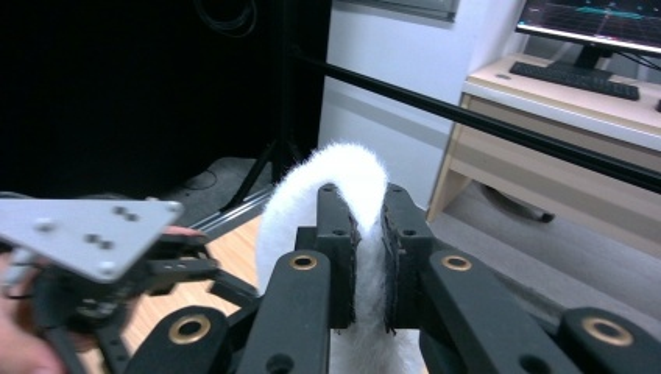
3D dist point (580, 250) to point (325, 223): 1.91 m
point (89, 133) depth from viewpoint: 1.27 m
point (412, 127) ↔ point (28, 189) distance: 1.51 m
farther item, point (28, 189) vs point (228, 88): Point (228, 88)
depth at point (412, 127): 1.51 m
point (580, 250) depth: 1.57 m
